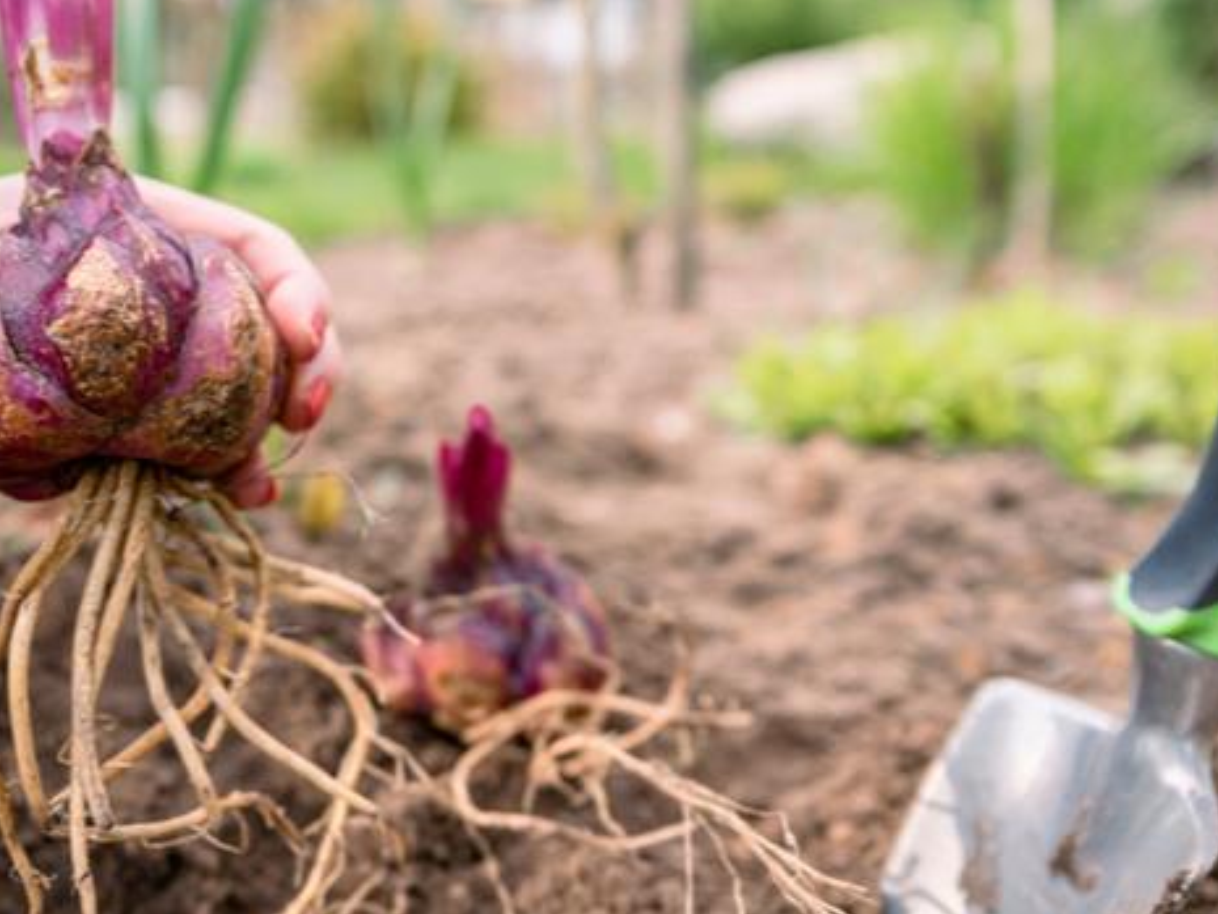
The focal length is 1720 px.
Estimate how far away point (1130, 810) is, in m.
0.39
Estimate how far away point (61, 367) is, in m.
0.33
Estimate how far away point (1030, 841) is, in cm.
40.3
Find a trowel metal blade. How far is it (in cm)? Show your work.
Pixel: (1051, 839)
Opposite edges: (884, 902), (1214, 781)
Apparent size = √((1214 - 884)² + (902 - 781)²) = 351 px
True size ≈ 8.1 cm
Depth = focal length × true size / apparent size = 1720 × 8.1 / 351 = 39.7 cm
